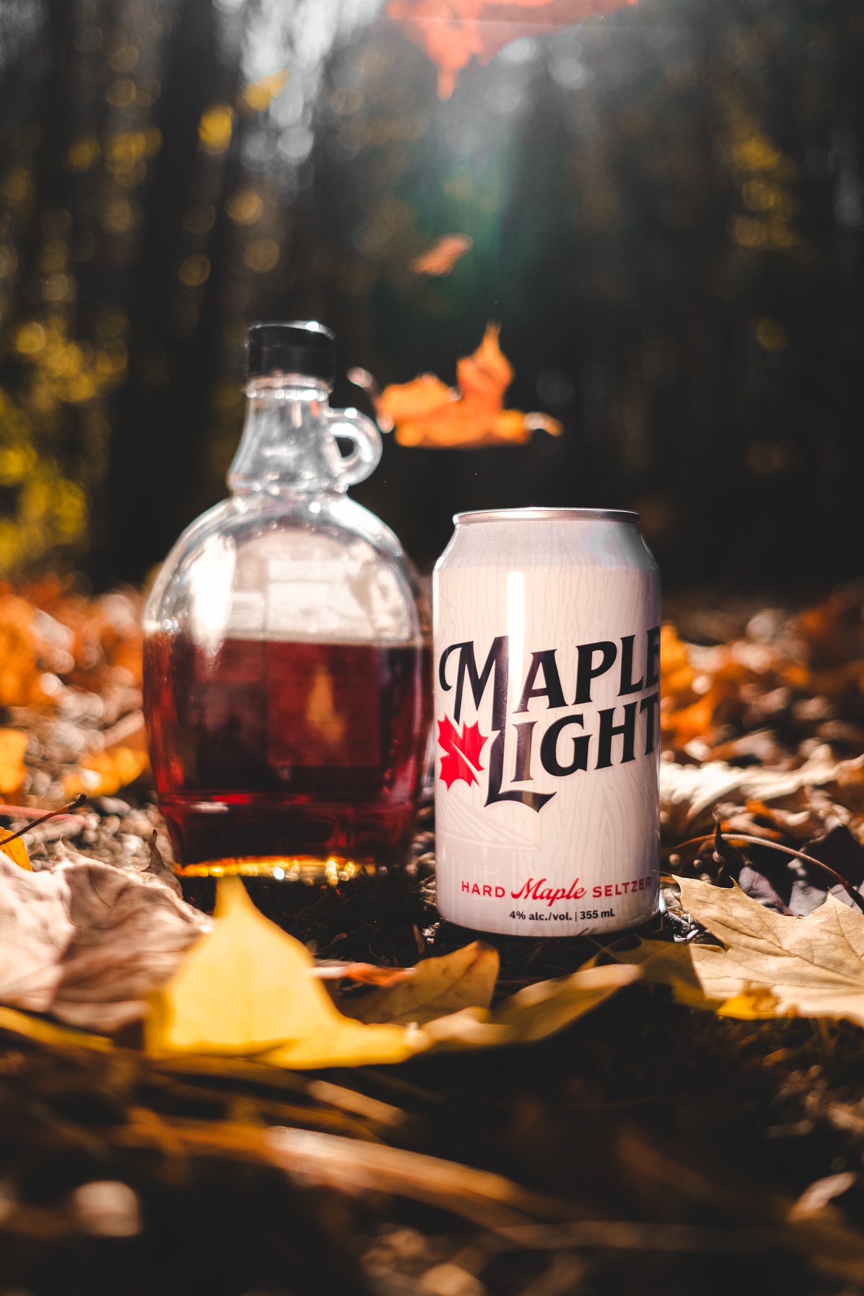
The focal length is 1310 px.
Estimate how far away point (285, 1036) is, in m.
0.270
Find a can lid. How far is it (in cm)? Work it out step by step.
Location: (545, 515)
Endpoints: (454, 516), (637, 515)
Size in the image = √((637 - 454)² + (516 - 515)²) = 183 px
Real size ≈ 5.4 cm
Distance from the camera = focal length × real size / size in the image = 1310 × 5.4 / 183 = 38.7 cm
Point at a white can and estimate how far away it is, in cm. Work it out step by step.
Location: (545, 722)
Endpoints: (545, 508), (549, 932)
Size in the image = √((549 - 545)² + (932 - 508)²) = 424 px
Real size ≈ 12.3 cm
Distance from the camera = focal length × real size / size in the image = 1310 × 12.3 / 424 = 38.0 cm
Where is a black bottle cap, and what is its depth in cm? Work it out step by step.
Location: (292, 348)
Endpoints: (249, 346), (335, 352)
Size in the image = √((335 - 249)² + (352 - 346)²) = 86 px
Real size ≈ 3.0 cm
Distance from the camera = focal length × real size / size in the image = 1310 × 3.0 / 86 = 45.7 cm
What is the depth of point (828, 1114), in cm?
28.7
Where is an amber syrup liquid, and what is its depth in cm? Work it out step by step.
Location: (287, 753)
Endpoints: (149, 740), (421, 766)
Size in the image = √((421 - 149)² + (766 - 740)²) = 273 px
Real size ≈ 9.3 cm
Distance from the camera = focal length × real size / size in the image = 1310 × 9.3 / 273 = 44.6 cm
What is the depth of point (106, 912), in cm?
31.3
